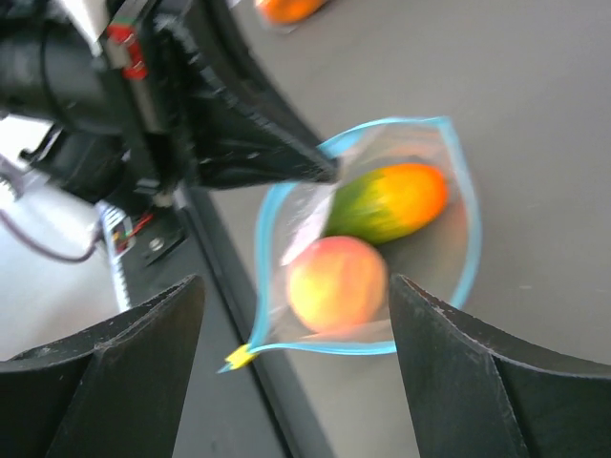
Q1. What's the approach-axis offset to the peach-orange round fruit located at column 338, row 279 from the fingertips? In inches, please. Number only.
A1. 2.6

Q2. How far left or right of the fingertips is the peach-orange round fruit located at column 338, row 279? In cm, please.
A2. right by 2.8

